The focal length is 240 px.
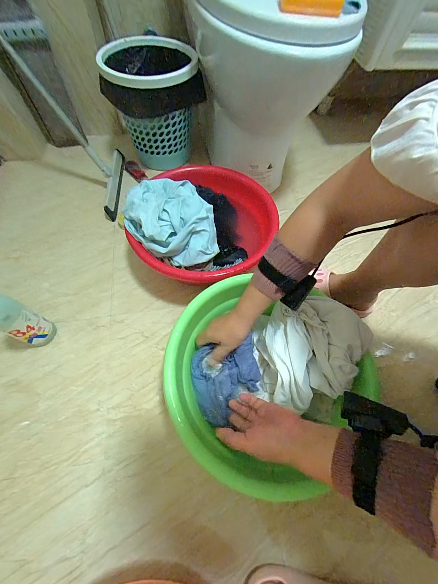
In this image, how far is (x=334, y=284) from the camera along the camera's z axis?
0.572 meters

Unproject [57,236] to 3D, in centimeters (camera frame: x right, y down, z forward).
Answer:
(-46.4, -16.0, 68.2)

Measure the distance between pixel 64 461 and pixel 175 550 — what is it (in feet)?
0.816

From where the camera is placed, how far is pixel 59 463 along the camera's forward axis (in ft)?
1.443

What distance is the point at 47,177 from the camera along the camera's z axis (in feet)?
2.574

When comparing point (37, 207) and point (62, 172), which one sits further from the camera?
point (62, 172)

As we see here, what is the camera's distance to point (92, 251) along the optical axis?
664 mm

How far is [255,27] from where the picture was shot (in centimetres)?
40.6

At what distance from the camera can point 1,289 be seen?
57.7cm

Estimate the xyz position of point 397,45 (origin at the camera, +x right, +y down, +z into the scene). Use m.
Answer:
(0.471, -0.651, 0.627)

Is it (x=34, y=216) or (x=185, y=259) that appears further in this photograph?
(x=34, y=216)

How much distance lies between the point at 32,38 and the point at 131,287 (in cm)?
70.4

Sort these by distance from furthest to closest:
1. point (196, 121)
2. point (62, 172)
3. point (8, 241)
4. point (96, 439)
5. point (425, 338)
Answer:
point (62, 172) > point (196, 121) > point (8, 241) > point (425, 338) > point (96, 439)

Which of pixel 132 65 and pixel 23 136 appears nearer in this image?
pixel 132 65

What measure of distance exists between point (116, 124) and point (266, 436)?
1.061 metres

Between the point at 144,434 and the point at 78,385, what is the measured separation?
176 millimetres

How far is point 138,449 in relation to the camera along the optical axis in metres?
0.454

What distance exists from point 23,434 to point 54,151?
87.8 cm

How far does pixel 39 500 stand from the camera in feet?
1.357

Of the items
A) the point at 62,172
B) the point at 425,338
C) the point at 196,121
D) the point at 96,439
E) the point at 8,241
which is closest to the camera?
the point at 96,439

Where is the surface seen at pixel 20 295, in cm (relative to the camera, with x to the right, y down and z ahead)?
(-48.6, 0.8, 58.1)

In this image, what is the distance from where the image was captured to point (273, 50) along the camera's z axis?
0.423m

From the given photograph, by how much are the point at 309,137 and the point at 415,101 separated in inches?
29.85
